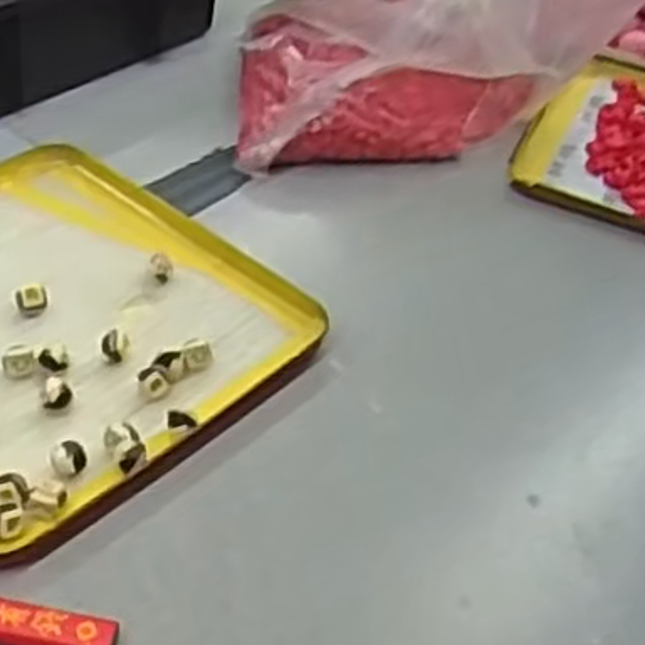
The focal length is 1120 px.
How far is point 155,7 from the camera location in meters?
0.796

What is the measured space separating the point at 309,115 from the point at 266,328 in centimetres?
18.2

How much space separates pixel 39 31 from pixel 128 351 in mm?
265

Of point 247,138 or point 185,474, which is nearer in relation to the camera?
point 185,474

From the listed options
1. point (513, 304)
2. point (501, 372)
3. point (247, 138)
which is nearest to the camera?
point (501, 372)

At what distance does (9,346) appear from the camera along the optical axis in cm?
57.5

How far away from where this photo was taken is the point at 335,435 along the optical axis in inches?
22.07

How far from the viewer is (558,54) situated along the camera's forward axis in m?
0.728

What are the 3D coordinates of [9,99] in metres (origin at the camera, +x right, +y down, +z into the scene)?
(-0.209, -0.148, 0.738)

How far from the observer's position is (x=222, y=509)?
52.1 cm

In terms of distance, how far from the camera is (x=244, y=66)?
31.35 inches

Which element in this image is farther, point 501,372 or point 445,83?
point 445,83

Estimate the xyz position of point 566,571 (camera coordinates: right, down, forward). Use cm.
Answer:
(11.1, 11.4, 51.6)

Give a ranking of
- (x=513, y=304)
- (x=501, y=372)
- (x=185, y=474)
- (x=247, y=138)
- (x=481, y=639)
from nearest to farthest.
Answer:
(x=481, y=639) < (x=185, y=474) < (x=501, y=372) < (x=513, y=304) < (x=247, y=138)

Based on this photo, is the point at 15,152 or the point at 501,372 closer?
the point at 501,372

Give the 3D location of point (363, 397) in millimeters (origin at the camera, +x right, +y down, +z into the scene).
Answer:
(21, 39, 585)

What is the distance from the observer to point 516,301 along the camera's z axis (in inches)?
26.28

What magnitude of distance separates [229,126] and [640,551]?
0.396 metres

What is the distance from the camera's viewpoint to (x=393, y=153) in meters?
0.753

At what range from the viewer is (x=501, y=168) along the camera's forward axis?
0.755 meters

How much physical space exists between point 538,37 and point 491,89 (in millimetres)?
50

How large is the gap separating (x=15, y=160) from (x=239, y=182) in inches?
5.59

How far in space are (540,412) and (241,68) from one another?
1.206 feet
